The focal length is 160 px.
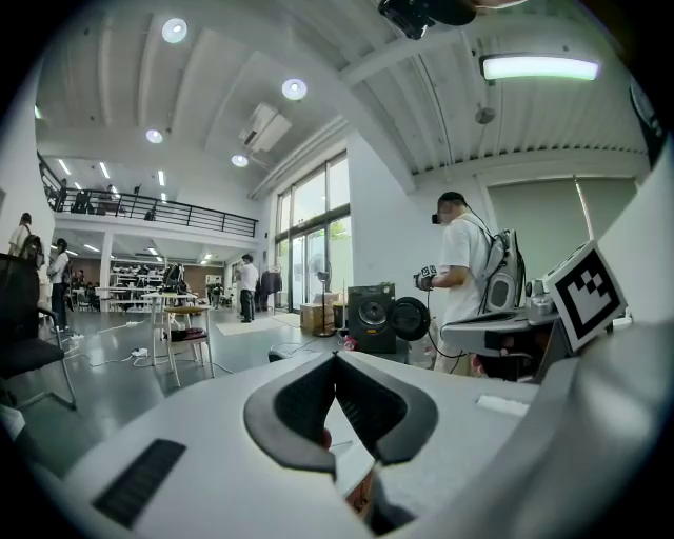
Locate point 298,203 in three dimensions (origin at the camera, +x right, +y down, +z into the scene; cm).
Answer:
(-115.4, -207.7, 463.2)

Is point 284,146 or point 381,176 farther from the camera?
point 284,146

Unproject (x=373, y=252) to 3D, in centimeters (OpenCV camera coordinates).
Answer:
(64.6, -32.7, 271.4)

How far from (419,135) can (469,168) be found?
958 mm

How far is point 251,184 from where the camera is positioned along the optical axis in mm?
5278

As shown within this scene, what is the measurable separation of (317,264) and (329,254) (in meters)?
0.400

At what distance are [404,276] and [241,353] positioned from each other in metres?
2.530

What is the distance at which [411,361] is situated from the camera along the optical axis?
1592 mm

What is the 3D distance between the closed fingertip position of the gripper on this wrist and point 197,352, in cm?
211.7

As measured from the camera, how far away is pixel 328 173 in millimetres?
3828

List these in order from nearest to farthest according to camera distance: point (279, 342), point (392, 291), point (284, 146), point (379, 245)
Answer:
1. point (392, 291)
2. point (279, 342)
3. point (379, 245)
4. point (284, 146)

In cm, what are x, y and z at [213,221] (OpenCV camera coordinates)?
(-406.8, -164.1, 440.6)

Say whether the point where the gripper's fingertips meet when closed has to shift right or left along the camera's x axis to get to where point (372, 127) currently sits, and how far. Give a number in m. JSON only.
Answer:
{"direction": "right", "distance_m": 0.333}

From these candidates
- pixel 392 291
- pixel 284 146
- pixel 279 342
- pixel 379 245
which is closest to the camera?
pixel 392 291

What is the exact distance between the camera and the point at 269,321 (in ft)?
11.063

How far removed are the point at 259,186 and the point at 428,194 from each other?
5295mm

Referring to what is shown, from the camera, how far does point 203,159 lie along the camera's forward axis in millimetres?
3822

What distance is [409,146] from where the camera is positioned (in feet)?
5.373

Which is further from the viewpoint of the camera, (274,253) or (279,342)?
(274,253)

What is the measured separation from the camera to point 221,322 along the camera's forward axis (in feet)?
9.948

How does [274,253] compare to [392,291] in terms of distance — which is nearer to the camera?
[392,291]

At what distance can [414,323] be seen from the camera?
4.913 ft

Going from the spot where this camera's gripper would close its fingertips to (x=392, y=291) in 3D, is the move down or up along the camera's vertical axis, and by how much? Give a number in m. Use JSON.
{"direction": "down", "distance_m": 0.183}

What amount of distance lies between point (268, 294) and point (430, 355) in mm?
4270

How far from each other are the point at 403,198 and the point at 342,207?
1.446 metres

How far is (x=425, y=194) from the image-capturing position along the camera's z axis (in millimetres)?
2119

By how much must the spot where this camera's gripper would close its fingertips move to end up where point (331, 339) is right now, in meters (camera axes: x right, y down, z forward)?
(-0.085, 1.037, 2.304)
